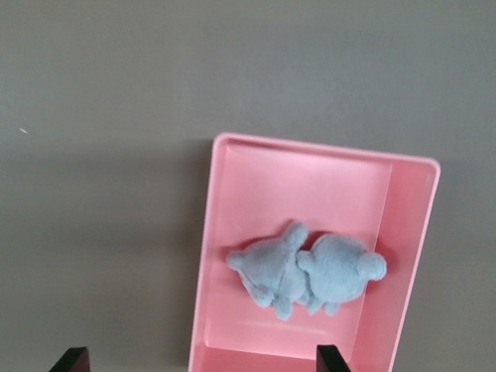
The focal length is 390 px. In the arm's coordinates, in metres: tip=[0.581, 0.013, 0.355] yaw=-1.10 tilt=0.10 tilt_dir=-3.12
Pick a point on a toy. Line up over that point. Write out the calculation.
Toy: at (339, 266)
Going straight down, the gripper lands at: (229, 203)
Error right in the image ≈ 0.132 m
Error up in the image ≈ -0.064 m
Image right, in the arm's axes = (cos(yaw), sin(yaw)) = (cos(-1.10), sin(-1.10)) = (0.454, -0.891)
Image up, in the arm's axes = (-sin(yaw), cos(yaw)) = (0.891, 0.454)
Move = error right * image right + error up * image up = 0.132 * (0.454, -0.891) + (-0.064) * (0.891, 0.454) = (0.003, -0.147) m
Goal = tip + move = (0.581, 0.013) + (0.003, -0.147) = (0.584, -0.134) m
Distance to move = sqrt(0.003^2 + (-0.147)^2) = 0.147 m
Lined up before the move (within 0.02 m)? 0.147 >= 0.02, so no
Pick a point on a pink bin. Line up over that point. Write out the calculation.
Pink bin: at (251, 357)
Going straight down, the gripper lands at: (229, 203)
Error right in the image ≈ 0.030 m
Error up in the image ≈ -0.223 m
Image right, in the arm's axes = (cos(yaw), sin(yaw)) = (cos(-1.10), sin(-1.10)) = (0.454, -0.891)
Image up, in the arm's axes = (-sin(yaw), cos(yaw)) = (0.891, 0.454)
Move = error right * image right + error up * image up = 0.030 * (0.454, -0.891) + (-0.223) * (0.891, 0.454) = (-0.185, -0.128) m
Goal = tip + move = (0.581, 0.013) + (-0.185, -0.128) = (0.396, -0.115) m
Distance to move = sqrt((-0.185)^2 + (-0.128)^2) = 0.225 m
Lined up before the move (within 0.02 m)? 0.225 >= 0.02, so no
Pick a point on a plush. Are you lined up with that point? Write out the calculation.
Plush: at (273, 280)
Going straight down, the gripper lands at: (229, 203)
Error right in the image ≈ 0.054 m
Error up in the image ≈ -0.080 m
Image right, in the arm's axes = (cos(yaw), sin(yaw)) = (cos(-1.10), sin(-1.10)) = (0.454, -0.891)
Image up, in the arm's axes = (-sin(yaw), cos(yaw)) = (0.891, 0.454)
Move = error right * image right + error up * image up = 0.054 * (0.454, -0.891) + (-0.080) * (0.891, 0.454) = (-0.047, -0.084) m
Goal = tip + move = (0.581, 0.013) + (-0.047, -0.084) = (0.534, -0.071) m
Distance to move = sqrt((-0.047)^2 + (-0.084)^2) = 0.096 m
Lined up (within 0.02 m)? 0.096 >= 0.02, so no
